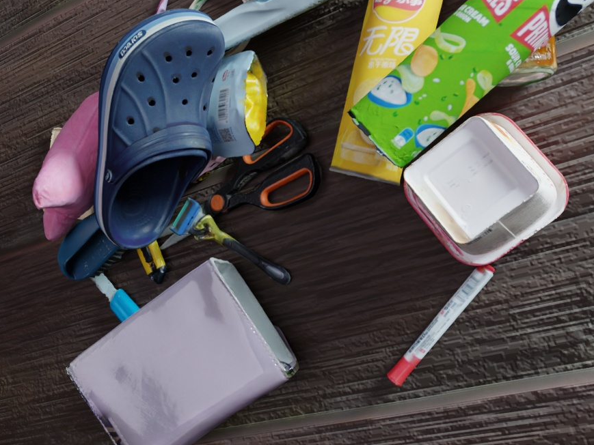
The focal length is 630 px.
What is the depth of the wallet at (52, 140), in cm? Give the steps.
Edge pixels: (52, 128), (86, 217)
Real size across the view ≈ 12.2 cm
Size in pixels = √((86 − 52)² + (217 − 128)²) = 95 px
Distance = focal length × real size / size in pixels = 630 × 12.2 / 95 = 80.9 cm
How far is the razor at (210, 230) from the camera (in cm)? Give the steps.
Edge pixels: (183, 204), (288, 283)
Real size across the view ≈ 14.4 cm
Size in pixels = √((288 − 183)² + (283 − 204)²) = 131 px
Distance = focal length × real size / size in pixels = 630 × 14.4 / 131 = 69.3 cm
